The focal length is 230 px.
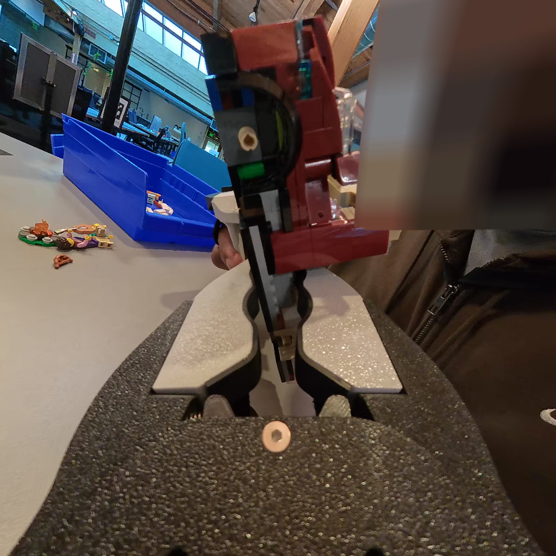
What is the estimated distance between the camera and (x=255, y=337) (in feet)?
0.259

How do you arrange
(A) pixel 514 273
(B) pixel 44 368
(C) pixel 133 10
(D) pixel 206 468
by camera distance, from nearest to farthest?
(D) pixel 206 468
(B) pixel 44 368
(A) pixel 514 273
(C) pixel 133 10

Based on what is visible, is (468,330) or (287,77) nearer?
(287,77)

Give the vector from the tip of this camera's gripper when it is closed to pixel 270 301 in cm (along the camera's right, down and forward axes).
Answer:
(-0.3, 2.0, -3.6)

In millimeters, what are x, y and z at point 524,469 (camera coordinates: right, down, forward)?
(163, 127, 154)

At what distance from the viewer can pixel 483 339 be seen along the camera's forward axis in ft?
0.646

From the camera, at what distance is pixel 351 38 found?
146.5 centimetres

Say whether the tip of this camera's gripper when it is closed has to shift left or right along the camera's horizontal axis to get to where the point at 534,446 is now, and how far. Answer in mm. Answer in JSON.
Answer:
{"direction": "right", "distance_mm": 171}

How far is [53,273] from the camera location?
220 millimetres

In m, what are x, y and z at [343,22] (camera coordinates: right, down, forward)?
(0.400, -1.555, 1.421)

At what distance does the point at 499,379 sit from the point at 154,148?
6.179 meters

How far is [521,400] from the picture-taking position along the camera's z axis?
16.7 centimetres

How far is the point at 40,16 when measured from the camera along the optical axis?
173.80 inches

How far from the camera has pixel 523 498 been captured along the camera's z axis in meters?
0.152

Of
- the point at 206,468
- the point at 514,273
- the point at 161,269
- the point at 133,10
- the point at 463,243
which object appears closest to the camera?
the point at 206,468

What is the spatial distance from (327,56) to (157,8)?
271.79 inches

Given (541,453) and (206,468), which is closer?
(206,468)

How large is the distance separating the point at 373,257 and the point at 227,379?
0.971ft

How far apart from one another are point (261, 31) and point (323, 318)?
93 mm

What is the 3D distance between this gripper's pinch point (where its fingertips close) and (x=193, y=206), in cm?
48.0

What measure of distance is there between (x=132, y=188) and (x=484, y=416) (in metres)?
0.462

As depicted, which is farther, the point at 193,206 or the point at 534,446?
the point at 193,206

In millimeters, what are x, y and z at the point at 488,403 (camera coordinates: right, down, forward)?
(163, 97, 180)

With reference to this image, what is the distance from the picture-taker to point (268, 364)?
0.253 metres

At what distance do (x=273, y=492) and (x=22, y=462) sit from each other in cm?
14.6

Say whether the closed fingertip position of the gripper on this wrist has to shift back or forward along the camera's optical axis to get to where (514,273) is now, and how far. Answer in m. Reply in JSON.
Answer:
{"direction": "forward", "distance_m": 0.042}

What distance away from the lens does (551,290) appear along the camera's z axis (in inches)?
6.91
